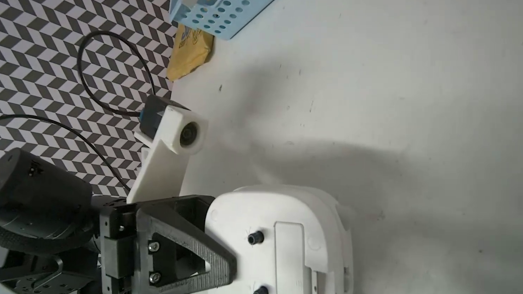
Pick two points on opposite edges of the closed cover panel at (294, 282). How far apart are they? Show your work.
Physical span ≈ 1.6 cm
Endpoints: (276, 283), (310, 282)
Span in the image = √((310 - 276)² + (283 - 282)²) = 34 px
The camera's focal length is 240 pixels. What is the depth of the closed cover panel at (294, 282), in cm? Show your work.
Depth = focal length · physical span / span in the image = 240 · 1.6 / 34 = 11.3 cm
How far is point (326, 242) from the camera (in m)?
0.11
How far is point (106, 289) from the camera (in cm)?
16.4
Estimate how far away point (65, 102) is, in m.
0.53
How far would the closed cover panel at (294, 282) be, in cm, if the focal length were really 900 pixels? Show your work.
Depth = focal length · physical span / span in the image = 900 · 1.6 / 34 = 42.4 cm
